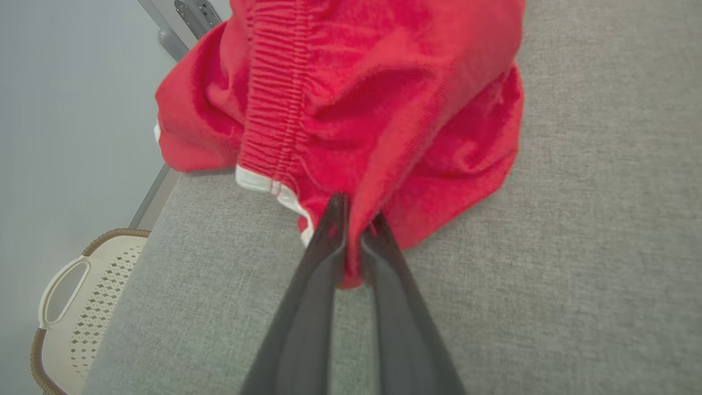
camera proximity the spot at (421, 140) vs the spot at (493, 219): the spot at (421, 140)
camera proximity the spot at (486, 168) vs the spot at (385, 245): the spot at (385, 245)
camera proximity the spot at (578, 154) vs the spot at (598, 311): the spot at (598, 311)
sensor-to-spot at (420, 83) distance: 92 mm
